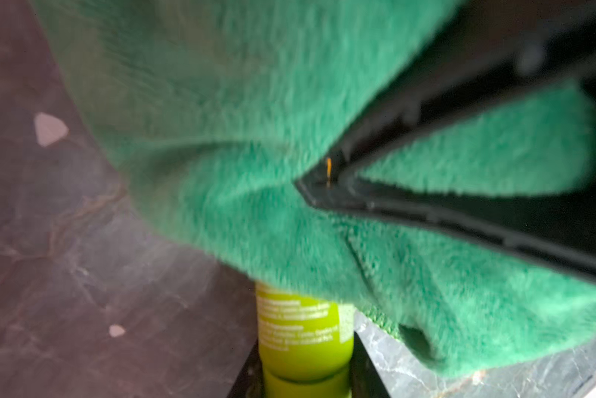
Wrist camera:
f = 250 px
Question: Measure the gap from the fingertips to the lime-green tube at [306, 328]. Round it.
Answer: 1 in.

